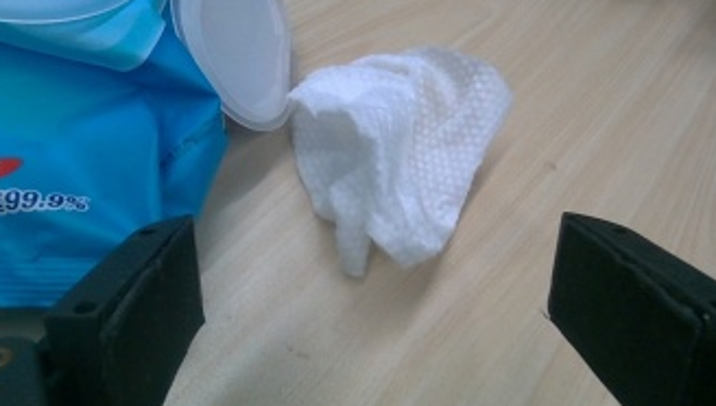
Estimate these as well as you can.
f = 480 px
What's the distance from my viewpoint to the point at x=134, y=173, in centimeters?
About 12.8 centimeters.
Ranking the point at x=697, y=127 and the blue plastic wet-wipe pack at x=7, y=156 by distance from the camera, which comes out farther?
The point at x=697, y=127.
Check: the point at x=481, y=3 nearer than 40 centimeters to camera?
Yes.
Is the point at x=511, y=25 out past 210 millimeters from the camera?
Yes.
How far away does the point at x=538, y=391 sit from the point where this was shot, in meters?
About 0.167 meters.
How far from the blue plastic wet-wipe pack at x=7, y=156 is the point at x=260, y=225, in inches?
About 3.2 inches.
